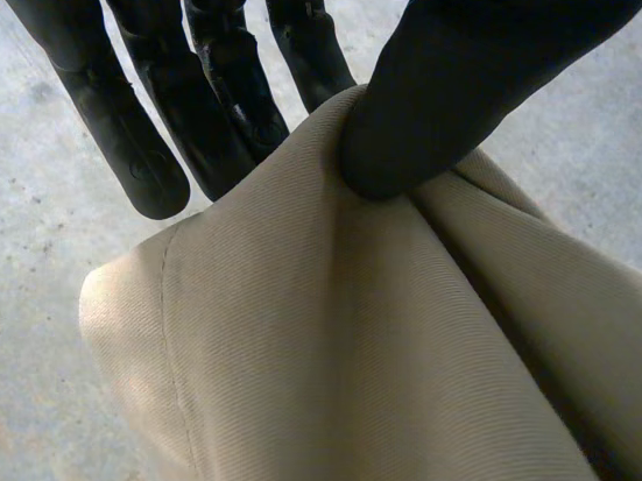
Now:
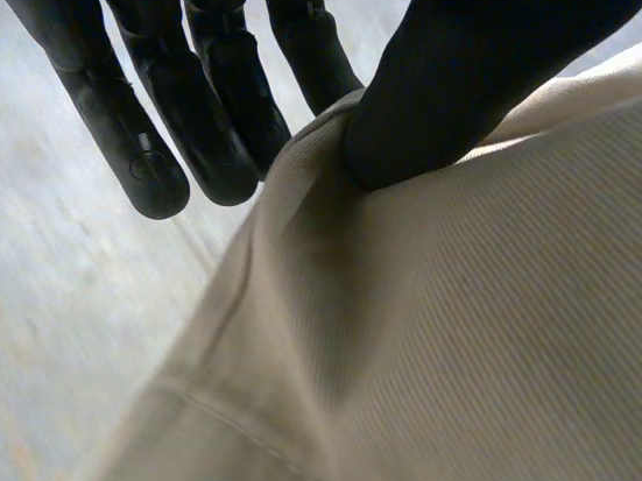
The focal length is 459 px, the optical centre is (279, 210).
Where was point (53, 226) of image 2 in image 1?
[7, 204]
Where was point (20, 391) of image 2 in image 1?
out of view
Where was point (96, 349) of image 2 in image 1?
[60, 318]
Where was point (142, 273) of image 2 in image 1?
[101, 241]
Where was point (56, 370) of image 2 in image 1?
[22, 341]
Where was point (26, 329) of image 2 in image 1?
out of view
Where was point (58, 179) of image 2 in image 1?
[9, 158]
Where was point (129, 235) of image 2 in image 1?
[85, 206]
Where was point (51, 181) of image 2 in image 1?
[2, 160]
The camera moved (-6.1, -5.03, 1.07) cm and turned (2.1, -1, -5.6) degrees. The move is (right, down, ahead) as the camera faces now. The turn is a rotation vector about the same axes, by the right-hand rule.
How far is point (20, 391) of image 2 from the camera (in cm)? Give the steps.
Match in image 1: out of view, so can't triangulate
Estimated depth: about 61.8 cm
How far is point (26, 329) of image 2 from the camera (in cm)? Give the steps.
Match in image 1: out of view, so can't triangulate
Estimated depth: about 65.1 cm
